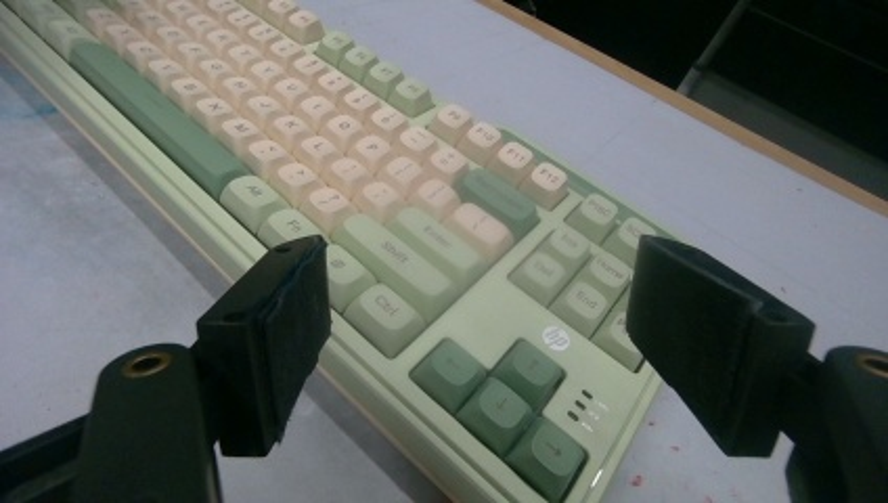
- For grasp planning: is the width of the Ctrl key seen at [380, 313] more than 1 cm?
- Yes.
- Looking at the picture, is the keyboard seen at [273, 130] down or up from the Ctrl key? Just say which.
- Up.
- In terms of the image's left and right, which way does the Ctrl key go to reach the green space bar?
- Left.
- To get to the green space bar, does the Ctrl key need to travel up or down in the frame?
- Up.
